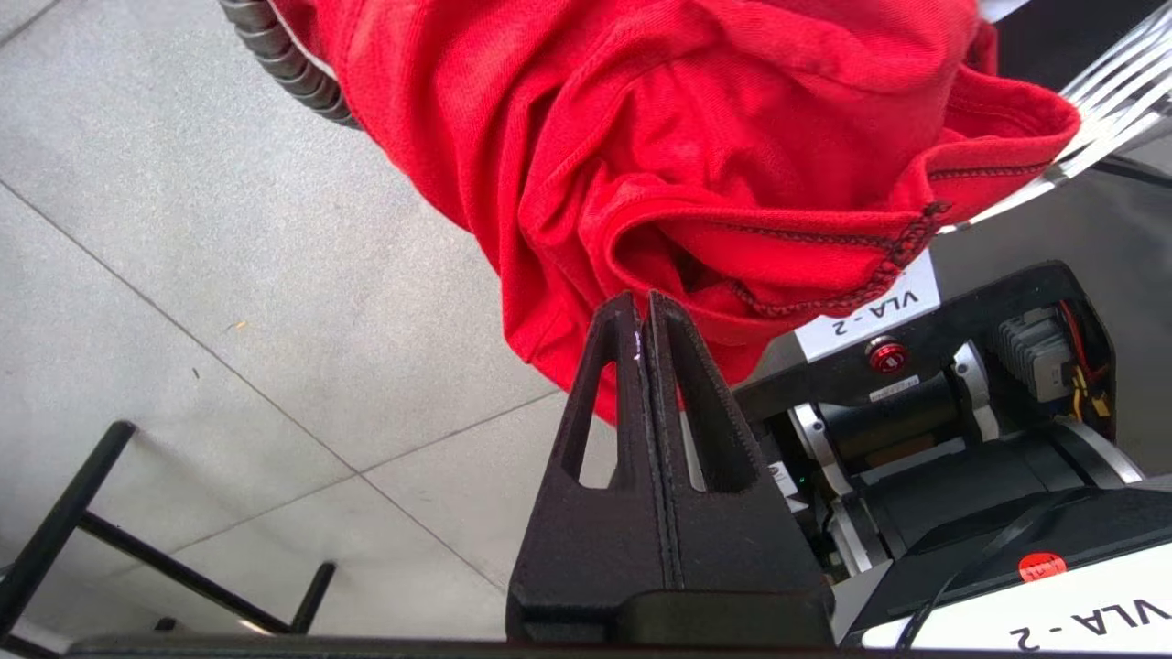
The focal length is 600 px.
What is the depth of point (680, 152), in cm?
14.0
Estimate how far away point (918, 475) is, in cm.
42.4
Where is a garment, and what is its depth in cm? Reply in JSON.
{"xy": [721, 152], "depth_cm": 13.8}
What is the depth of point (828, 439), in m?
0.56
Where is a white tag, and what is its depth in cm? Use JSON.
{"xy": [909, 300], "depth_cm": 41.0}
